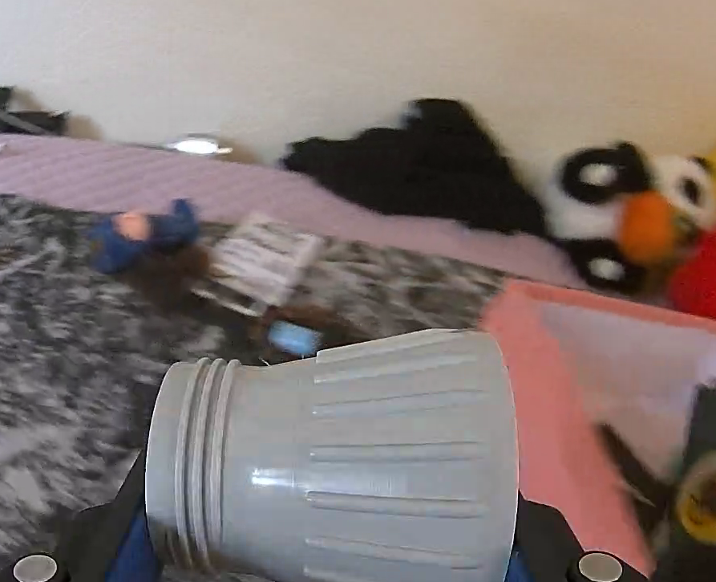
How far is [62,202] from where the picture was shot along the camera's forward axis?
1.735 ft

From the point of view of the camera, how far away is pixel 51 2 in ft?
1.835

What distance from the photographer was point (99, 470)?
32.8cm

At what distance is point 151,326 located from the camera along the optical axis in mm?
448

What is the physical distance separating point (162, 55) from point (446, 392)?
72.9 centimetres

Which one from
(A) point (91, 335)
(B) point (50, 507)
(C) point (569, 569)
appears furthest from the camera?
(A) point (91, 335)

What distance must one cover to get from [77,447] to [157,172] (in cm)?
41.6

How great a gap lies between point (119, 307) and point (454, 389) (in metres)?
0.432

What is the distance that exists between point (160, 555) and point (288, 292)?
0.455 meters

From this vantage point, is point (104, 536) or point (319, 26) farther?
point (319, 26)

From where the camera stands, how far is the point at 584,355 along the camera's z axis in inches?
21.01

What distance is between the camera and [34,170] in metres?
0.558

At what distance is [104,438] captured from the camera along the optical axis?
34.9 centimetres

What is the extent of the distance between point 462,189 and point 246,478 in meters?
0.734

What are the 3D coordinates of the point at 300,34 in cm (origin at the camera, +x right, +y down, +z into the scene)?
(-7.7, -36.5, 68.0)

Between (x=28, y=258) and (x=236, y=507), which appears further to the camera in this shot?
(x=28, y=258)

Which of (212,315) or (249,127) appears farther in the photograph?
(249,127)

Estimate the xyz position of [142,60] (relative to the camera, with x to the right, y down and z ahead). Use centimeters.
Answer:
(-30.5, -33.3, 65.4)

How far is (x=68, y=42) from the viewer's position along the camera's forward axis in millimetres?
607

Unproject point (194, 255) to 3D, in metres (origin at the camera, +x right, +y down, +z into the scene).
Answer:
(-0.169, -0.036, 0.520)

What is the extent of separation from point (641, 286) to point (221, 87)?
68.8cm

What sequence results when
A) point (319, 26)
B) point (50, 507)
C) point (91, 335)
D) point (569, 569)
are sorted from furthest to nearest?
point (319, 26) → point (91, 335) → point (50, 507) → point (569, 569)

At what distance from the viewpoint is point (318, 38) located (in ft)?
2.259
